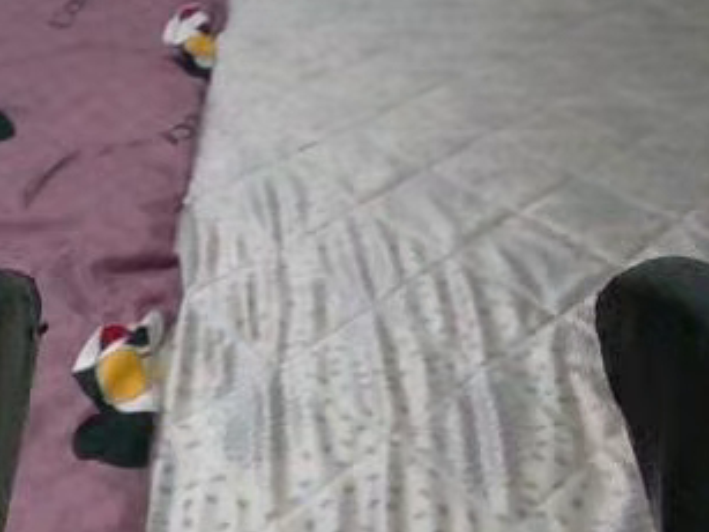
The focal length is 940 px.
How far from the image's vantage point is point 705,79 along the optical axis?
3.482 feet

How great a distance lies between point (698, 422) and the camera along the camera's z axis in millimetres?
88

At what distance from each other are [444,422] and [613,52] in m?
0.630

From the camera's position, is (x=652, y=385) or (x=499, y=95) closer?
(x=652, y=385)

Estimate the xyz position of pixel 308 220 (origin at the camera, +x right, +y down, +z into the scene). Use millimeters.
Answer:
(-39, -37, 763)

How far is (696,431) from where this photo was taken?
0.088 m

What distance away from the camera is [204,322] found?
65.5cm

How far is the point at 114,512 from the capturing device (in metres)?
0.502

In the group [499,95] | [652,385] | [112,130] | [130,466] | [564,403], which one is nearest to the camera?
[652,385]

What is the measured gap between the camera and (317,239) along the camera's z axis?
745 mm

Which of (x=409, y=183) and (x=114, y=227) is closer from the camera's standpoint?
(x=114, y=227)

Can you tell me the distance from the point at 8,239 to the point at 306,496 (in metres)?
0.295

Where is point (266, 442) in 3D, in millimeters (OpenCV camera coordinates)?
(-55, 108, 578)

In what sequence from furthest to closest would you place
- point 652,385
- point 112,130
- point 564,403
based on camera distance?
point 112,130 → point 564,403 → point 652,385

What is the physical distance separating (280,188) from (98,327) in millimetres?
241

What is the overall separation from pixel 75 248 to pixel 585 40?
0.690 m

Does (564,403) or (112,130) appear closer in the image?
(564,403)

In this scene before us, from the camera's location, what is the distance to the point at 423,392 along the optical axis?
63.0 centimetres

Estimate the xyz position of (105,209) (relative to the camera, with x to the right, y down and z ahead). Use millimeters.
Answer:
(-191, -43, 704)

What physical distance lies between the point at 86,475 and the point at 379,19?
719 mm

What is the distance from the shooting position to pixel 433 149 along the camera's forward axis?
875mm

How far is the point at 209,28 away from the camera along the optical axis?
0.979 meters

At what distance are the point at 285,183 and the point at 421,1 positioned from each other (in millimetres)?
445
